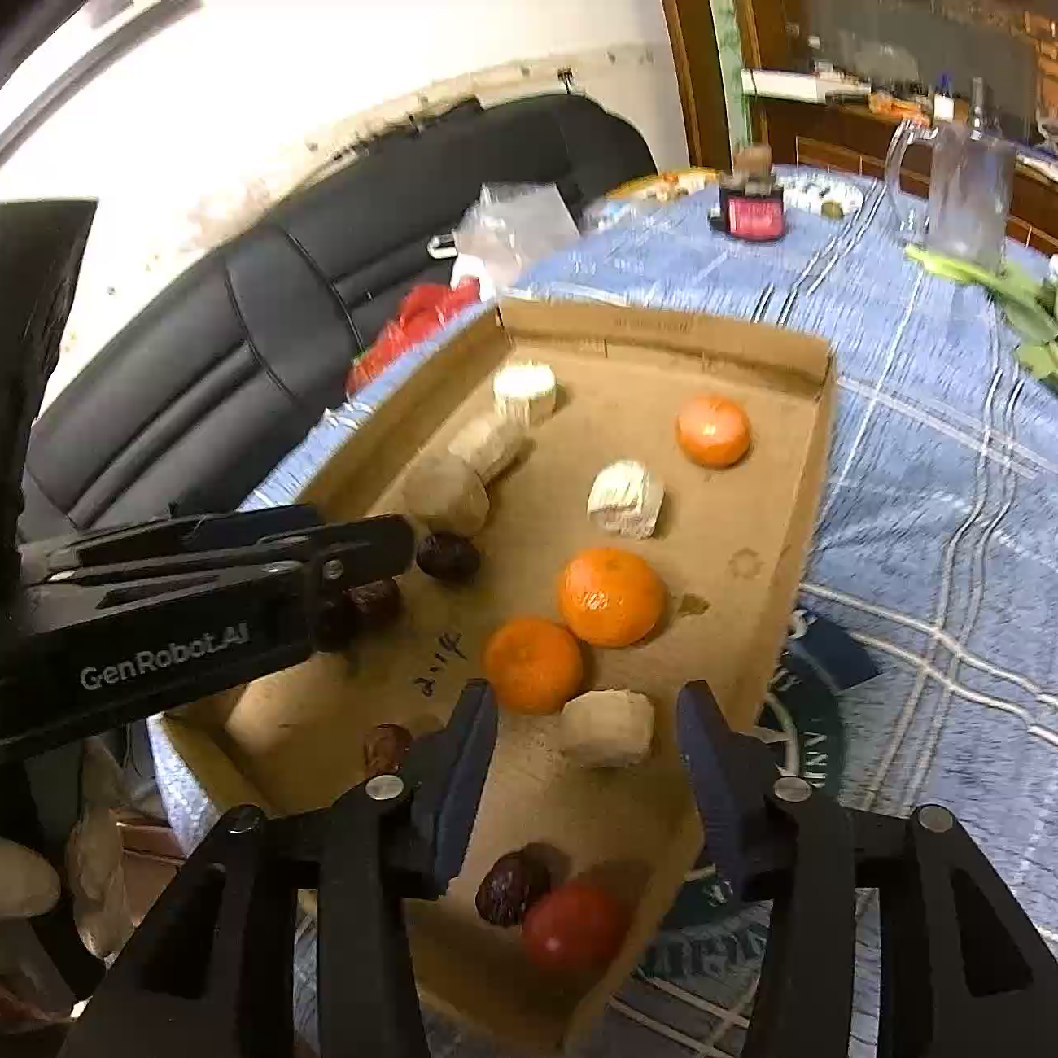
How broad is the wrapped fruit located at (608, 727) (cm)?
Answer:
Around 3 cm across.
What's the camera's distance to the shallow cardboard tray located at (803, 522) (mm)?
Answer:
About 170 mm.
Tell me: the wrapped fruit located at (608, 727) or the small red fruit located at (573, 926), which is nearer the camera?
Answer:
The small red fruit is nearer the lens.
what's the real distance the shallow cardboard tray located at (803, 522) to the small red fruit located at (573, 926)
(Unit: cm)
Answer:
Close to 15 cm.
